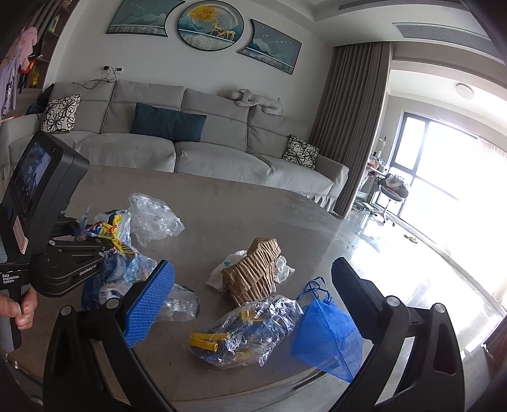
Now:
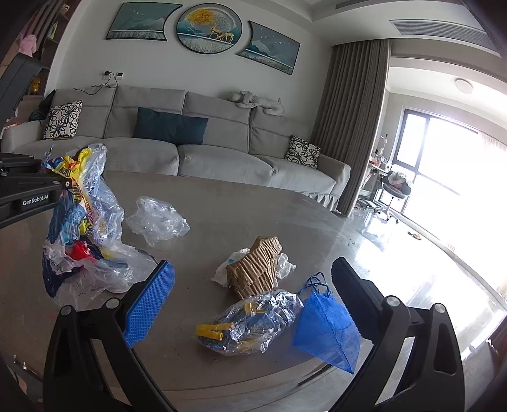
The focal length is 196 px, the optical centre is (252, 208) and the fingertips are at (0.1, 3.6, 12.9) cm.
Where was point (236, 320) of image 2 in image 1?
[232, 330]
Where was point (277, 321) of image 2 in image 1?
[276, 330]
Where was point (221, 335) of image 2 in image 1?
[215, 346]
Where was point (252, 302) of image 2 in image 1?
[249, 310]
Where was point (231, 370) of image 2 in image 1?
[226, 380]
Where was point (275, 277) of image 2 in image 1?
[273, 282]
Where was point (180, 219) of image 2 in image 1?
[174, 218]
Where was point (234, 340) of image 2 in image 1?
[230, 352]
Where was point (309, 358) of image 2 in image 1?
[308, 367]
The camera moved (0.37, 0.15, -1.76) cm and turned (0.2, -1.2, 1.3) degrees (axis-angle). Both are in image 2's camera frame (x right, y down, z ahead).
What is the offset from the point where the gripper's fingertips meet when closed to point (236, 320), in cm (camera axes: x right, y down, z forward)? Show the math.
In image 1: (232, 330)
Lens distortion: too large to triangulate
Depth: about 17.6 cm
Right of the camera: about -1.7 cm
Down from the camera: about 11.5 cm
Offset = (right, down, depth) - fingertips = (-1.7, 11.5, 17.6) - (0.1, 3.6, 12.9) = (-1.8, 7.9, 4.7) cm
Would closing now pinch that exact spot? no
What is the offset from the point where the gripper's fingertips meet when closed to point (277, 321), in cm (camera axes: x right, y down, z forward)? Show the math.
In image 1: (276, 330)
Lens distortion: too large to triangulate
Depth: about 19.6 cm
Right of the camera: about 2.9 cm
Down from the camera: about 13.1 cm
Offset = (right, down, depth) - fingertips = (2.9, 13.1, 19.6) - (0.1, 3.6, 12.9) = (2.8, 9.5, 6.7) cm
Would closing now pinch that exact spot? no
